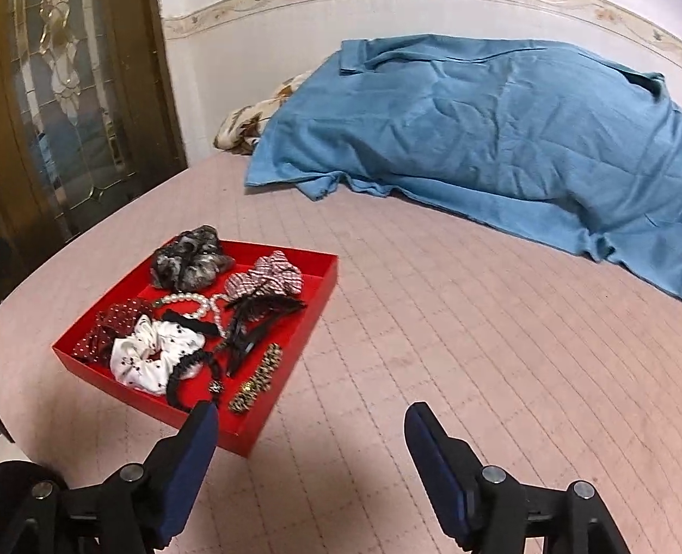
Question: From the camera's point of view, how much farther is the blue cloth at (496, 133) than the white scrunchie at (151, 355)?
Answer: Approximately 23.2 centimeters

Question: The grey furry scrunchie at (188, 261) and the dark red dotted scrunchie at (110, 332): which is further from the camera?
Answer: The grey furry scrunchie

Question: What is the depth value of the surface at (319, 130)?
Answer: Approximately 63.3 centimeters

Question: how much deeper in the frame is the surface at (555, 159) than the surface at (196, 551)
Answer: Approximately 31.6 centimeters

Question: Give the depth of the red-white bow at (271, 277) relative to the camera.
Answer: Approximately 33.6 centimeters

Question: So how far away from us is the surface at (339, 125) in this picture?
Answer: Approximately 61.2 centimeters

